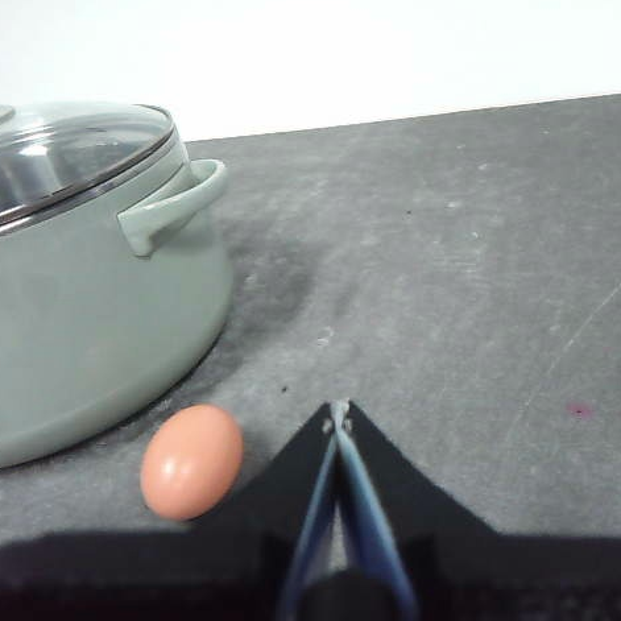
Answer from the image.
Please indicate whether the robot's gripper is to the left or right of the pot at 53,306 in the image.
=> Right.
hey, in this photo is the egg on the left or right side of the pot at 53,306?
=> Right.
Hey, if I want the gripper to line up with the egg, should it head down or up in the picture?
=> Down.
